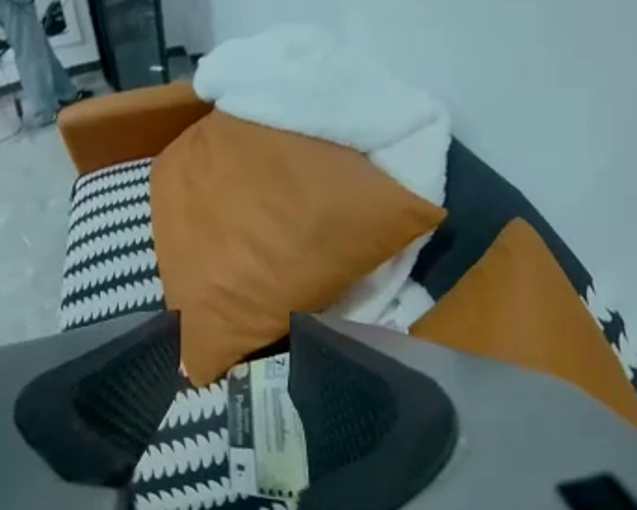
**Question:** How far away does the spot at pixel 64,84 sit from the point where this was shot? Reply in plain English.
**Answer:** Close to 1150 millimeters.

**Question:** When you look at this photo, can you tell me which of the two, the spot at pixel 151,299 or the spot at pixel 249,288, is positioned farther away from the camera that took it? Reply in plain English.
**Answer:** That would be the spot at pixel 151,299.

**Question:** how much deeper in the frame is the spot at pixel 182,62 than the spot at pixel 231,349
Reply in plain English.
**Answer:** 1287 millimeters, approximately.

**Question:** the depth at the spot at pixel 171,288? Reply in plain English.
**Answer:** Around 393 millimeters.

